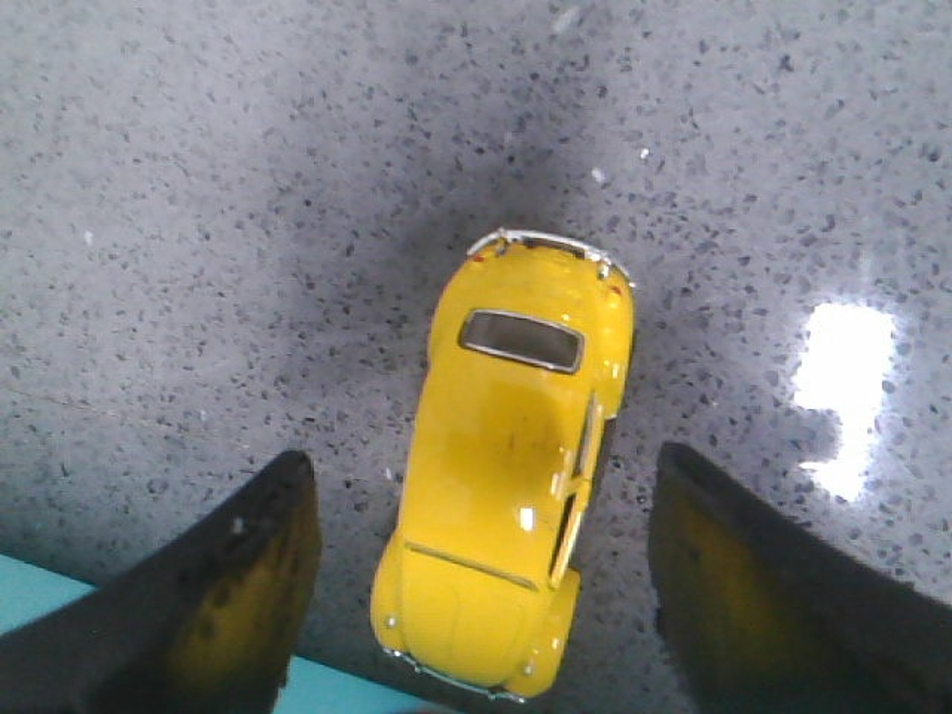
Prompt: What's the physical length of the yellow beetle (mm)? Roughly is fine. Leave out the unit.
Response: 102

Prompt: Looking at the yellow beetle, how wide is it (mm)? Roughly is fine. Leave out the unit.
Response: 38

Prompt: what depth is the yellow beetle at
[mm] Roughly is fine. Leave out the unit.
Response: 147

